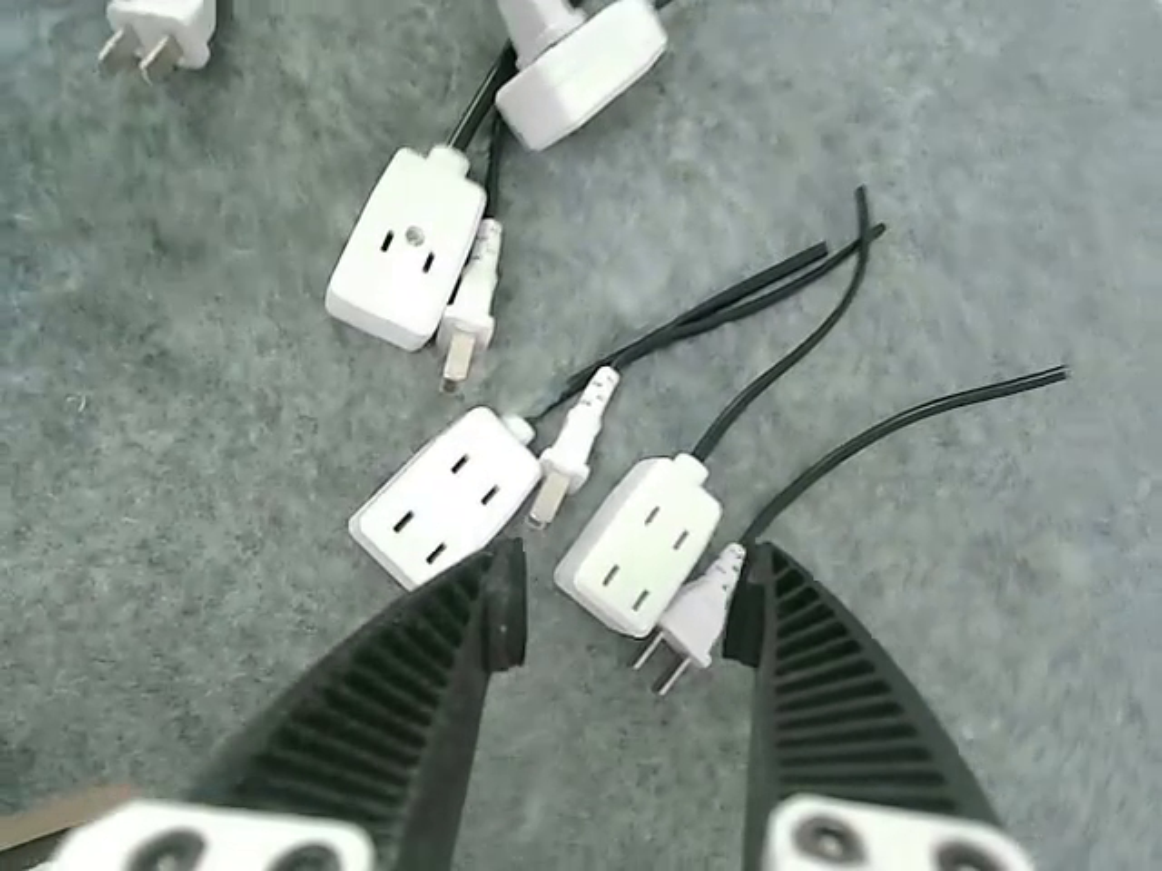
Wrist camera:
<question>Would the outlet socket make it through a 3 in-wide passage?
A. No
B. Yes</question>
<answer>B. Yes</answer>
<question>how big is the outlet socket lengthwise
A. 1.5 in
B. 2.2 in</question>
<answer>B. 2.2 in</answer>
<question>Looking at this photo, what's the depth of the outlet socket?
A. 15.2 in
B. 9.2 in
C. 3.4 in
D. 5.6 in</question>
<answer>B. 9.2 in</answer>
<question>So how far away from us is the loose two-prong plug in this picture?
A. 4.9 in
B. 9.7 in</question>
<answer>B. 9.7 in</answer>
